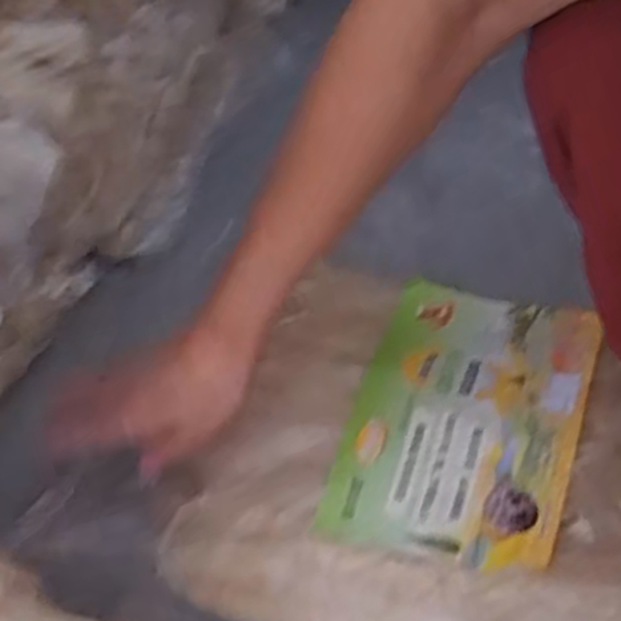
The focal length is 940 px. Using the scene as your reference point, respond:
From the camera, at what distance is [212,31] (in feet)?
2.449

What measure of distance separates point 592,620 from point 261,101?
0.515m

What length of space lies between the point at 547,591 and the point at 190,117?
466 mm

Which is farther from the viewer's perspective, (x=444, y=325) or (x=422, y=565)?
(x=444, y=325)

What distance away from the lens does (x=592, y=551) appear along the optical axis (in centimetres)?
50.8

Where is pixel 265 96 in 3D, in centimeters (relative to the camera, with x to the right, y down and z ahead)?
(-3.8, -18.3, 81.7)

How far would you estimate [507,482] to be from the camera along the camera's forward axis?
543 millimetres

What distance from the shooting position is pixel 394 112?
446 mm

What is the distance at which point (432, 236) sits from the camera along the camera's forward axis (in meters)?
0.792

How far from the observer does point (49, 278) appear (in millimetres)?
658

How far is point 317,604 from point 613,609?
16.5cm

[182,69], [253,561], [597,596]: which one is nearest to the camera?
[597,596]

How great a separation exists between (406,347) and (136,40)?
0.280 meters

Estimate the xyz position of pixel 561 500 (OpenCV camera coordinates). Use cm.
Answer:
(14.5, 11.0, 53.0)

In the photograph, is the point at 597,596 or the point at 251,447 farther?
the point at 251,447

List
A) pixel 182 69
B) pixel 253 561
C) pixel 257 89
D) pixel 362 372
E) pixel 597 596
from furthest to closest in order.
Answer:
pixel 257 89 → pixel 182 69 → pixel 362 372 → pixel 253 561 → pixel 597 596

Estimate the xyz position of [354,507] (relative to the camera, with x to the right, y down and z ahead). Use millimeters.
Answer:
(26, 118, 554)

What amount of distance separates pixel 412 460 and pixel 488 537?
69 millimetres

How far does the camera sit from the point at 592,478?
1.765 feet

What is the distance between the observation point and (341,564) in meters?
0.533

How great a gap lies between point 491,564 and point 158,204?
0.412m

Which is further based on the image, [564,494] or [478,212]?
[478,212]

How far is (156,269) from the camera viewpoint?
0.749 meters
